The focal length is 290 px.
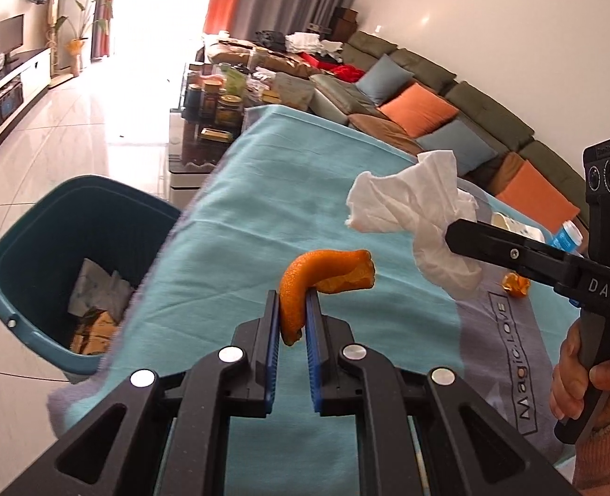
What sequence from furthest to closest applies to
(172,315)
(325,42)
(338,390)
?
(325,42)
(172,315)
(338,390)

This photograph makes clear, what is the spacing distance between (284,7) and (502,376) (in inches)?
153.00

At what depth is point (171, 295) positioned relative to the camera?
6.36 inches

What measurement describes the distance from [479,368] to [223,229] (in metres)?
0.239

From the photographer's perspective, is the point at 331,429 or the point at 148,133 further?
the point at 148,133

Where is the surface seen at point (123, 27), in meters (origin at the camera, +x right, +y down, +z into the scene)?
(-2.199, -2.630, 2.194)

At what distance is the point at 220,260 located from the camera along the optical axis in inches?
7.57

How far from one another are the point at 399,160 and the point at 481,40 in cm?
223.9

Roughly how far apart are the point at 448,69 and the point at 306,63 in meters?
1.278

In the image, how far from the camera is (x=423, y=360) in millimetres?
183

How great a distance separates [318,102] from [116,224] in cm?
215.3

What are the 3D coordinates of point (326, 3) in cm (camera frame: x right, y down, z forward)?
(31.7, -302.5, 265.5)

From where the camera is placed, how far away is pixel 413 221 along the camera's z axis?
17.5 centimetres

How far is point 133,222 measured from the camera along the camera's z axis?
0.971ft

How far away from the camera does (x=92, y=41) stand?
1.900 metres

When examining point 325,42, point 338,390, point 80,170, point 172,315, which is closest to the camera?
point 338,390

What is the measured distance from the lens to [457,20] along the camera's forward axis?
164.0 centimetres

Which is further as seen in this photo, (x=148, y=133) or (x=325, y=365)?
(x=148, y=133)

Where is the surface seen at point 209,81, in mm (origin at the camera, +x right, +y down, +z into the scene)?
(-369, -644, 951)

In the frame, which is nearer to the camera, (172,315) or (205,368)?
(205,368)

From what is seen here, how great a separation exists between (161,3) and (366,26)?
99.30 inches

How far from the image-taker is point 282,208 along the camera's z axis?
252mm

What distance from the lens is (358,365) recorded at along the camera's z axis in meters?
0.074
